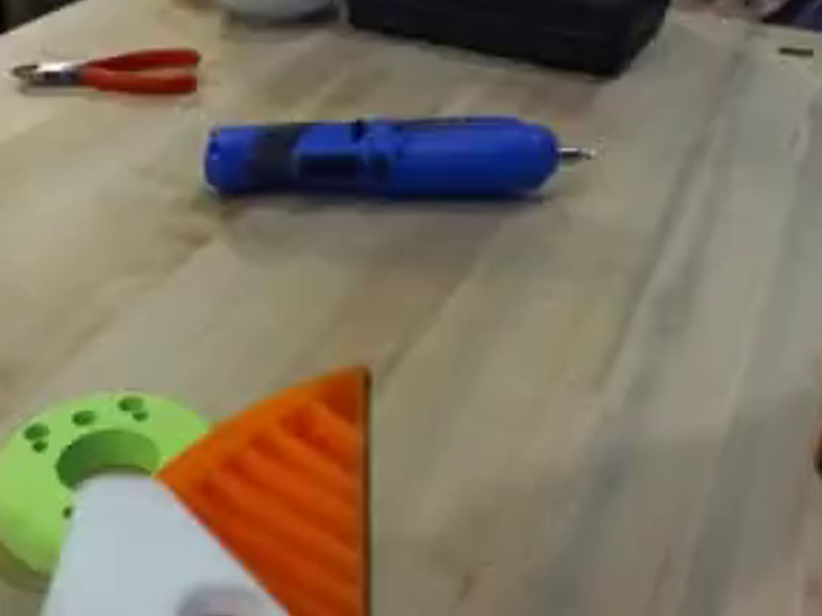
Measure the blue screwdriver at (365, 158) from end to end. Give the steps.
Real size ≈ 23.4 cm
Edges: (206, 158), (586, 158)
Size in pixels = 586 - 206 = 380 px
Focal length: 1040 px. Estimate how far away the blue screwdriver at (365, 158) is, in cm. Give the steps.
Distance = focal length × real size / size in pixels = 1040 × 23.4 / 380 = 64.0 cm
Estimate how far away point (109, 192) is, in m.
0.615
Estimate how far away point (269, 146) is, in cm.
59.6
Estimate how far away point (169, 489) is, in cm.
15.6
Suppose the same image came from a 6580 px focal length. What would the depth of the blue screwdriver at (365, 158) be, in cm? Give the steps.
Distance = focal length × real size / size in pixels = 6580 × 23.4 / 380 = 405.2 cm
